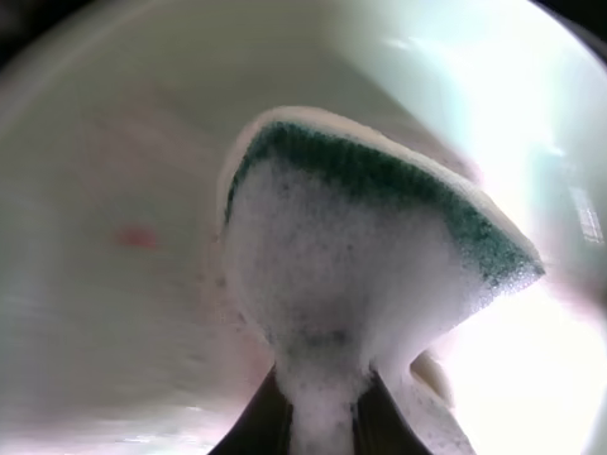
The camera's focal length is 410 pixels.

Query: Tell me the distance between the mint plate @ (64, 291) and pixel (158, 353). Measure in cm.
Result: 2.5
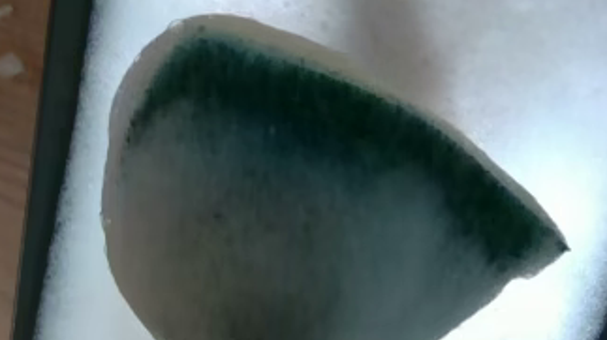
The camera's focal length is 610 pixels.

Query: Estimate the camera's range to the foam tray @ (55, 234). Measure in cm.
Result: 21.3
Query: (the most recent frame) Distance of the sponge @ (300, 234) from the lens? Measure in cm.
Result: 7.7
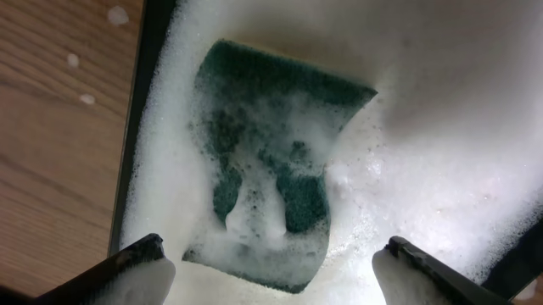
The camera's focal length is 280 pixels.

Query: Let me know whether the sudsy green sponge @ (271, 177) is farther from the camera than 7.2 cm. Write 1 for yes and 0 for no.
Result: 1
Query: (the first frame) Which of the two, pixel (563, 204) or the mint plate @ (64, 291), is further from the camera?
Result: pixel (563, 204)
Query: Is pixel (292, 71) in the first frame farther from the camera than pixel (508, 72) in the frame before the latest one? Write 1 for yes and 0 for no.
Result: 0
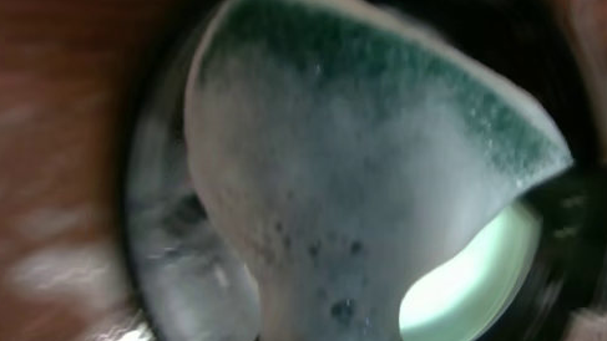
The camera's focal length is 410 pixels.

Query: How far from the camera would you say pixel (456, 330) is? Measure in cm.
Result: 29.3
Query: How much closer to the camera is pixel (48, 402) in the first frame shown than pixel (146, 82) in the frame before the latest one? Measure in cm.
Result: 4.2
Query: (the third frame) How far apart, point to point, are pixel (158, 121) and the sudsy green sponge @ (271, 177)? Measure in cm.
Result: 6.3
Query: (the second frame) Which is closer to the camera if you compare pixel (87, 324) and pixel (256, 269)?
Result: pixel (256, 269)
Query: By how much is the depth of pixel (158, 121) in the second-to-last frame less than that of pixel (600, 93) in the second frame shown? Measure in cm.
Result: 5.1
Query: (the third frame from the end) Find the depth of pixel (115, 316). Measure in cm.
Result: 21.4
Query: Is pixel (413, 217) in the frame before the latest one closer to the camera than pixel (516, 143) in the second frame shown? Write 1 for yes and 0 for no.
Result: 1
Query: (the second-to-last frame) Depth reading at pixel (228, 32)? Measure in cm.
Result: 12.1
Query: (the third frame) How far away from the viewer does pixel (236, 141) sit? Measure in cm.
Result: 12.1
